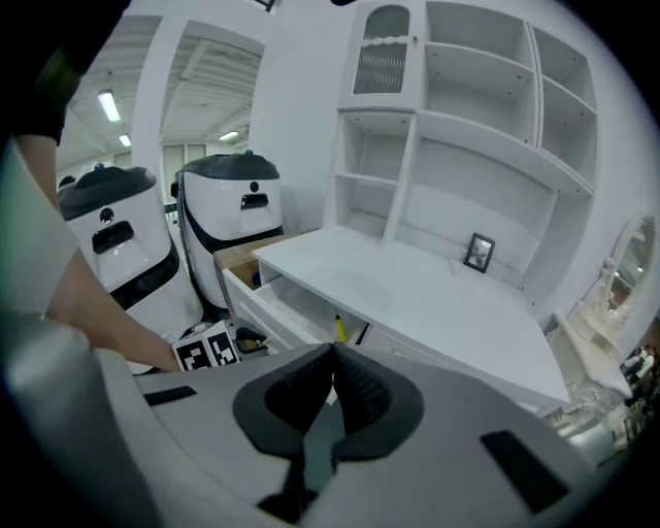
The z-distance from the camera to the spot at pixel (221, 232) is 668 mm.
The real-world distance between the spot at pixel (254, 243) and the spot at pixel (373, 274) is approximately 553 mm.
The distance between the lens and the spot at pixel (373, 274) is 437 mm.
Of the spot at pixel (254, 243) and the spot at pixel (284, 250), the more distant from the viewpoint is the spot at pixel (254, 243).
